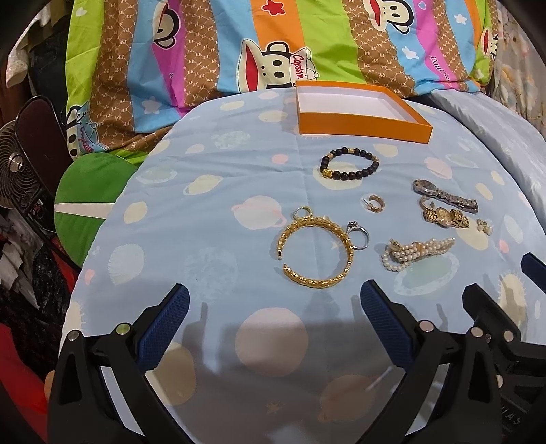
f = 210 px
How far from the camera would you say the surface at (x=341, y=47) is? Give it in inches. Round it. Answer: 16 in
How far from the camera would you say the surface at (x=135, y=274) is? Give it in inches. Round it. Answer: 6 in
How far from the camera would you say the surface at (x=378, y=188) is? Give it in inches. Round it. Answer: 8 in
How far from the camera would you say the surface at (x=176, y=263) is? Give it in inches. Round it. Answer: 6 in
